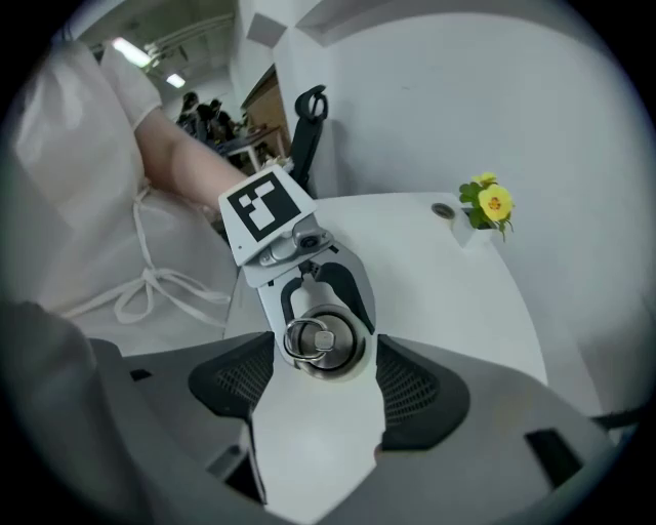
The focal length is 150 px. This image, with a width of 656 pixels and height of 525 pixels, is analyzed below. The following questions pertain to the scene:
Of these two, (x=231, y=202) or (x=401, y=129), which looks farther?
(x=401, y=129)

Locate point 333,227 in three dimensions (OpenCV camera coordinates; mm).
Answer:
(11, -78, 357)

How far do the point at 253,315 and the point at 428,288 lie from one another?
12.53 inches

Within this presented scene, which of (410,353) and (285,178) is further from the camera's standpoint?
(285,178)

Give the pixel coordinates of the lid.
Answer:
[320,337]

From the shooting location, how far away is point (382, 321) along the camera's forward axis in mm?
227

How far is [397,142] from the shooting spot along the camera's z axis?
0.55 metres

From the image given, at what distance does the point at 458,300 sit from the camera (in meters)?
0.22

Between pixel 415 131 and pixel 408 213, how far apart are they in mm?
417

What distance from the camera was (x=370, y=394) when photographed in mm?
169

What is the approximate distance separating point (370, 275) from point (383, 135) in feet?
2.31

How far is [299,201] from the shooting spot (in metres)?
0.14

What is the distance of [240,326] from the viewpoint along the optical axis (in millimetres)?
246

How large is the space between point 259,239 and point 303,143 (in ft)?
2.22

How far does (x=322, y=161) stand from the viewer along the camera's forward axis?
0.98 metres

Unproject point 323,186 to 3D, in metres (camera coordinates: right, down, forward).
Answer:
(-0.042, -0.573, 1.125)

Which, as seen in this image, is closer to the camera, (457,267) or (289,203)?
(289,203)

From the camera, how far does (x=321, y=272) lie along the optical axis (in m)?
0.18
